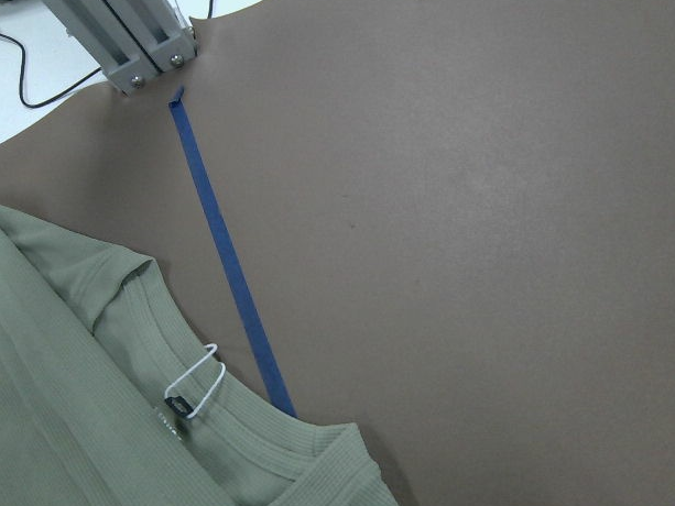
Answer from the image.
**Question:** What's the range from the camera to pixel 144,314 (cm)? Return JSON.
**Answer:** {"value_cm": 29.8}

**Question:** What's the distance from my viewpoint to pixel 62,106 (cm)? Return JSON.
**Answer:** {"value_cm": 39.9}

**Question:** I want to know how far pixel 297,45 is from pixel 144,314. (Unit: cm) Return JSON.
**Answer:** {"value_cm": 21.1}

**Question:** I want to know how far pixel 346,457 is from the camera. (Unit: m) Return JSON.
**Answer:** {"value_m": 0.235}

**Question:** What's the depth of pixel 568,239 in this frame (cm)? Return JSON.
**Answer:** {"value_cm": 25.4}

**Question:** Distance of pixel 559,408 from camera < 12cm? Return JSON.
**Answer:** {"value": false}

